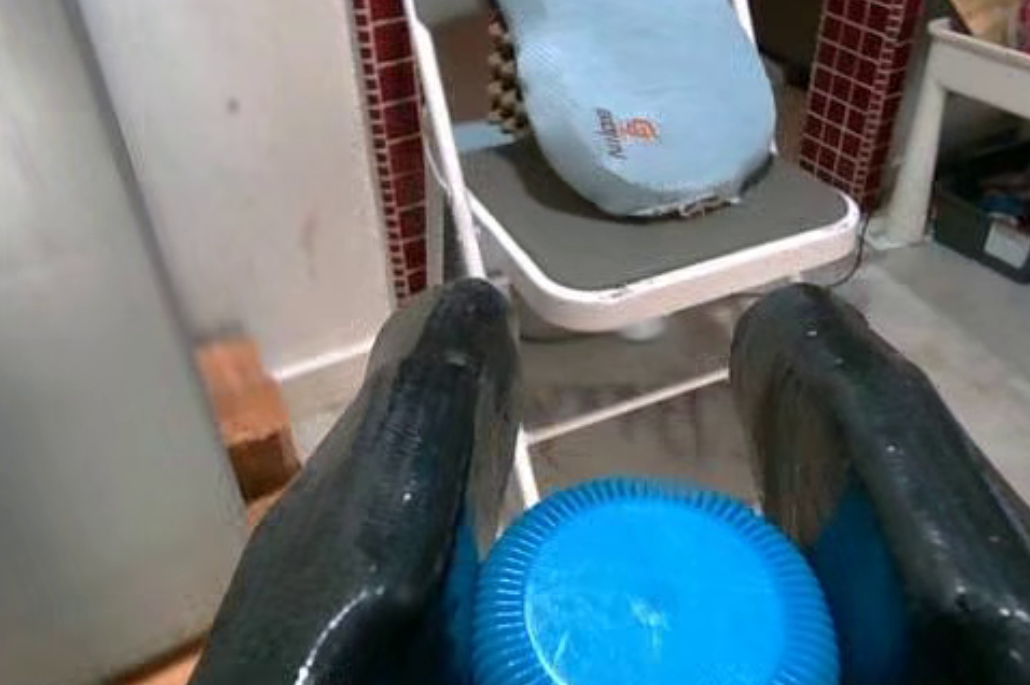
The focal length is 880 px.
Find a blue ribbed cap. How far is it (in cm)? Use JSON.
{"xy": [649, 636], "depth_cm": 6.3}
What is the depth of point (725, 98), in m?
0.961
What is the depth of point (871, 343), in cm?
8.1
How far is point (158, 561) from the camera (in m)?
0.704
